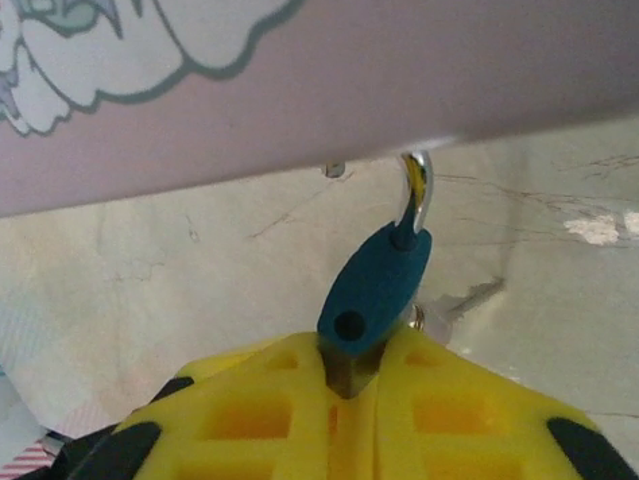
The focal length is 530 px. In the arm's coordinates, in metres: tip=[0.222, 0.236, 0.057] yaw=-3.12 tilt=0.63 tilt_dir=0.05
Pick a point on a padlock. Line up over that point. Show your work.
Padlock: at (375, 293)
Going straight down, the gripper lands at: (467, 231)
Error right in the image ≈ 0.002 m
Error up in the image ≈ 0.014 m, ignoring height (the point only appears below the landing spot because of the viewpoint)
Image right, in the arm's axes = (cos(yaw), sin(yaw)) = (cos(-3.12), sin(-3.12)) = (-1.000, -0.022)
Image up, in the arm's axes = (-sin(yaw), cos(yaw)) = (0.022, -1.000)
Move = error right × image right + error up × image up = 0.002 × (-1.000, -0.022) + 0.014 × (0.022, -1.000) = (-0.002, -0.014) m
New position = tip + move = (0.222, 0.236) + (-0.002, -0.014) = (0.220, 0.222) m
Length of the move = √((-0.002)² + (-0.014)²) = 0.014 m
Lined up already (within 0.02 m)? 0.014 < 0.02, so yes
